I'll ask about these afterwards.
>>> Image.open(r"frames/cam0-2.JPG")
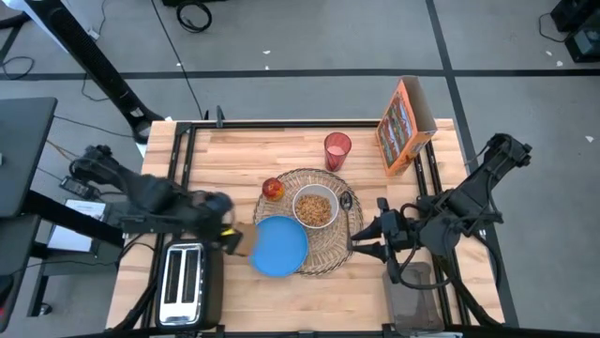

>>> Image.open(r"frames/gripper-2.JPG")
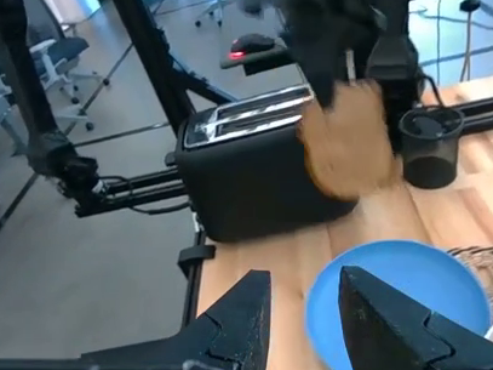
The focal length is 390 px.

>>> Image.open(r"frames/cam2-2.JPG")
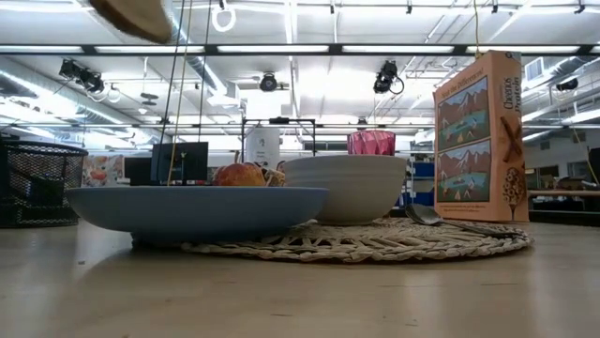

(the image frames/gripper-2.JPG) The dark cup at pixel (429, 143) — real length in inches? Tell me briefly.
4.9 inches end to end.

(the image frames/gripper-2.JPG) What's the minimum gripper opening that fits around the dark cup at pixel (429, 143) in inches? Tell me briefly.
Roughly 3.1 inches.

